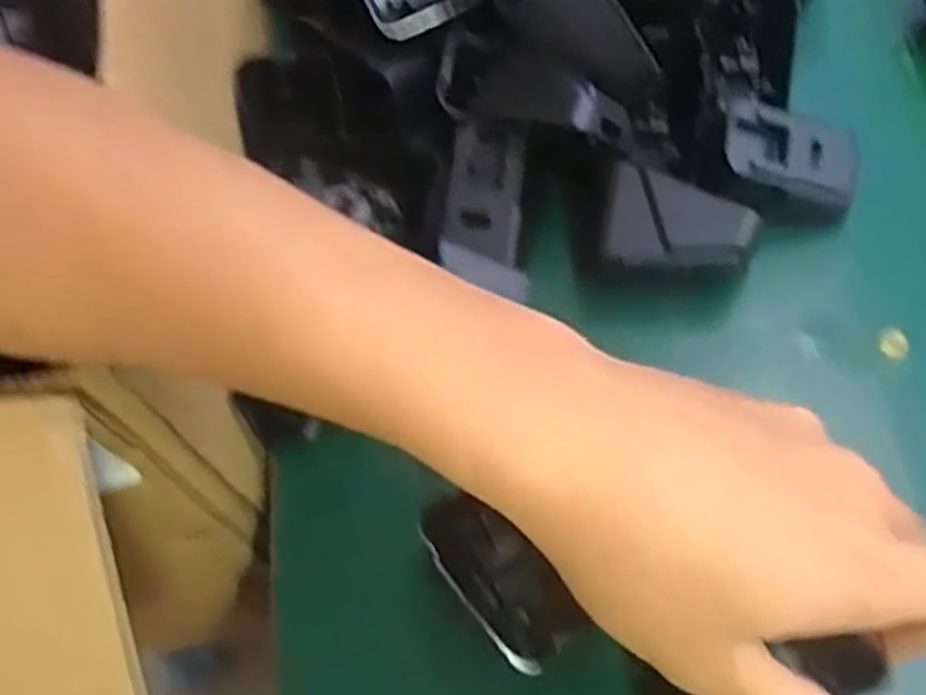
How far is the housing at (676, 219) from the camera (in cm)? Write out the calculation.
Opposite edges: (595, 219), (760, 219)
Physical span ≈ 6.7 cm
Span in pixels = 760 − 595 = 165 px
Focal length ≈ 850 px
Distance = focal length × physical span / span in pixels = 850 × 6.7 / 165 = 34.5 cm
